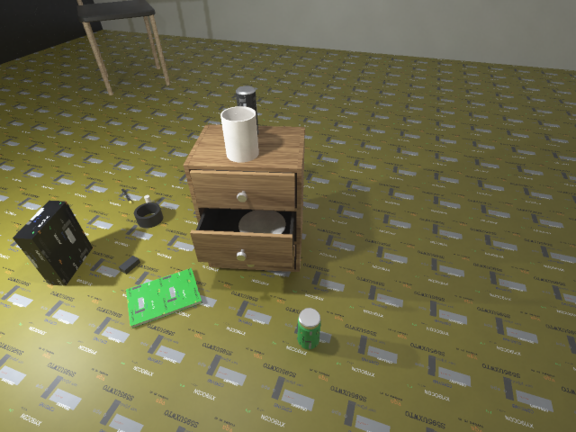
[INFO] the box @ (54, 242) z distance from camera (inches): 41
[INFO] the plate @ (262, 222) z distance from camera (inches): 43
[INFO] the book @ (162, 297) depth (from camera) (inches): 41
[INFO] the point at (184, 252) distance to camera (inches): 47
